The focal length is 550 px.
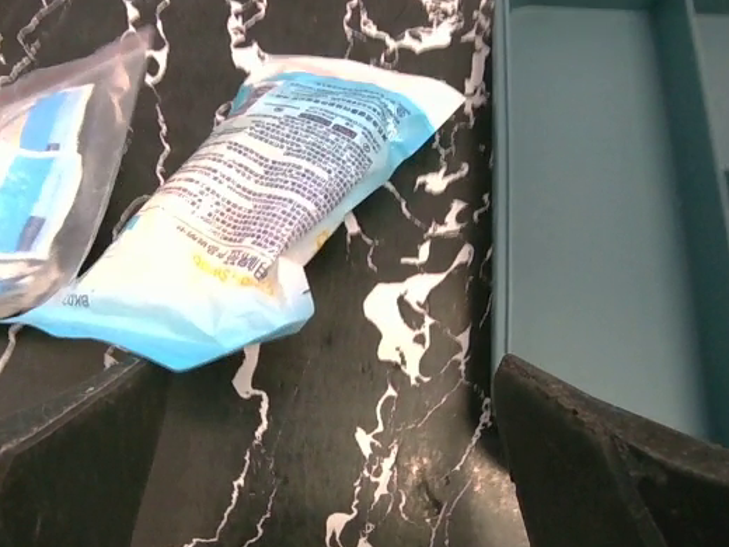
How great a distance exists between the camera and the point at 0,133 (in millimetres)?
225

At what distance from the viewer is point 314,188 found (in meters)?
0.189

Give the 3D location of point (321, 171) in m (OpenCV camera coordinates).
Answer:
(-0.015, -0.035, 0.192)

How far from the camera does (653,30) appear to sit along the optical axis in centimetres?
26.0

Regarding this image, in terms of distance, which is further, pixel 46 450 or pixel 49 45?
pixel 49 45

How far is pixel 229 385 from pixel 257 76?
0.125m

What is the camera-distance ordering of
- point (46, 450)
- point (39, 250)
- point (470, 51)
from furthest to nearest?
point (470, 51) > point (39, 250) > point (46, 450)

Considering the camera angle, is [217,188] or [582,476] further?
[217,188]

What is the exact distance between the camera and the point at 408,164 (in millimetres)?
232

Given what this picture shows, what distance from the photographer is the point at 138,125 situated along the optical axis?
0.784ft

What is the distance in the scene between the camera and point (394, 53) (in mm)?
257

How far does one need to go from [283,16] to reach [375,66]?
2.15 inches

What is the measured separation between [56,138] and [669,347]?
25.2cm

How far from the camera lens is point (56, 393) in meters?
0.190

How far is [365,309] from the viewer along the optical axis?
20.5 cm

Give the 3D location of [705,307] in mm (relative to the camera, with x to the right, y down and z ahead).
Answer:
(120, 12, 199)

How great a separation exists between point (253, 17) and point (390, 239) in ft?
0.447

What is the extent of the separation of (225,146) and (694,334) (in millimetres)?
180

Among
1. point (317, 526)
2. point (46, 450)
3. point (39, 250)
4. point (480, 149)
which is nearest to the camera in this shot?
point (46, 450)

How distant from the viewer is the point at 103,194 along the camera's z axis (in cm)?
21.6

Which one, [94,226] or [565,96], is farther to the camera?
[565,96]

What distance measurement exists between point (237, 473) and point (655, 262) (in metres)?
0.171

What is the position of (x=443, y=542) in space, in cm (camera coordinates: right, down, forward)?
(2.5, 8.5, 17.2)
